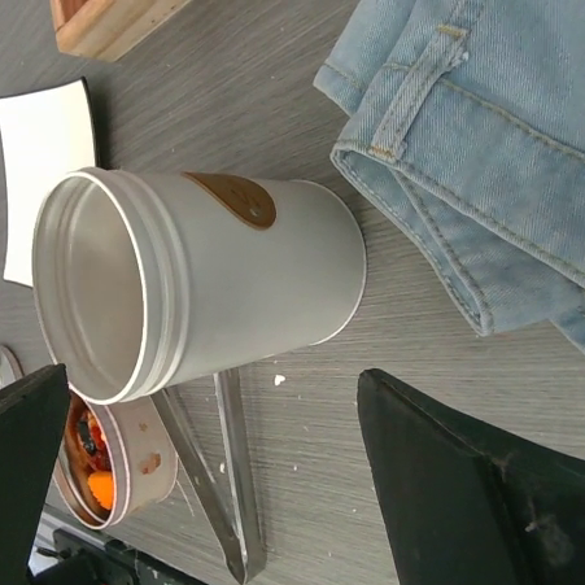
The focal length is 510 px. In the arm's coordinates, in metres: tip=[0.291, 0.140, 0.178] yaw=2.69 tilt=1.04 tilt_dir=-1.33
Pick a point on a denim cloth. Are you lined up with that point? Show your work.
Denim cloth: at (492, 132)
Going straight down, the gripper lands at: (453, 319)
Offset right in the picture ≈ 0.026 m
Offset up in the picture ≈ 0.084 m
Picture right, in the arm's axes = (cos(yaw), sin(yaw)) = (cos(2.69), sin(2.69)) = (-0.900, 0.436)
Picture up, in the arm's axes = (-sin(yaw), cos(yaw)) = (-0.436, -0.900)
Move = offset right × picture right + offset up × picture up = 0.026 × (-0.900, 0.436) + 0.084 × (-0.436, -0.900) = (-0.060, -0.064) m
Goal = tip + move = (0.291, 0.140) + (-0.060, -0.064) = (0.231, 0.076) m
Length of the move = √((-0.060)² + (-0.064)²) = 0.088 m
Lined up (within 0.02 m)? 0.088 ≥ 0.02, so no
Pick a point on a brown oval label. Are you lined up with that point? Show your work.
Brown oval label: at (241, 195)
Going straight down, the gripper lands at: (453, 319)
Offset right in the picture ≈ -0.068 m
Offset up in the picture ≈ 0.063 m
Picture right, in the arm's axes = (cos(yaw), sin(yaw)) = (cos(2.69), sin(2.69)) = (-0.900, 0.436)
Picture up, in the arm's axes = (-sin(yaw), cos(yaw)) = (-0.436, -0.900)
Move = offset right × picture right + offset up × picture up = -0.068 × (-0.900, 0.436) + 0.063 × (-0.436, -0.900) = (0.034, -0.086) m
Goal = tip + move = (0.291, 0.140) + (0.034, -0.086) = (0.325, 0.054) m
Length of the move = √(0.034² + (-0.086)²) = 0.092 m
Lined up (within 0.02 m)? 0.092 ≥ 0.02, so no
